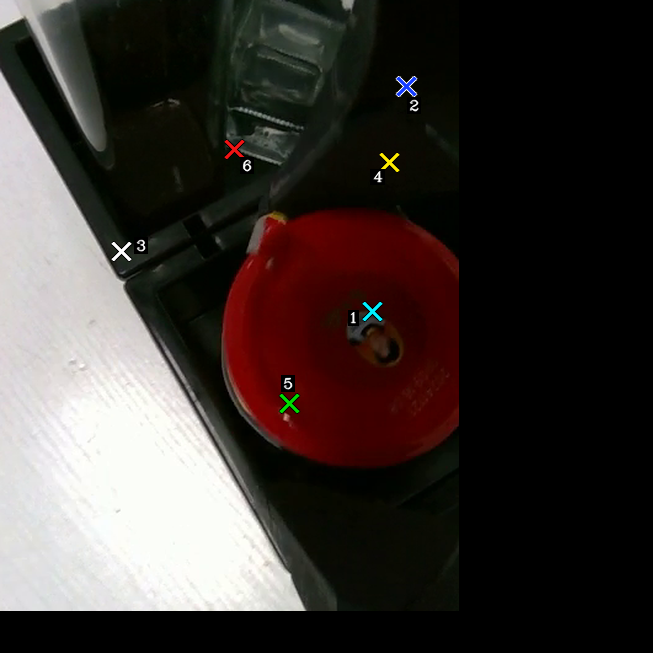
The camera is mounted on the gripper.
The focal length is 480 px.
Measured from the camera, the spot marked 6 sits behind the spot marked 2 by 8.0 in.
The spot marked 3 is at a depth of 7.1 in.
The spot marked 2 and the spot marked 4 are 1.2 in apart.
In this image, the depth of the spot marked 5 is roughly 4.4 in.
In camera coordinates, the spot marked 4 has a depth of 4.0 in.
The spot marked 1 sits 4.7 in from the camera.
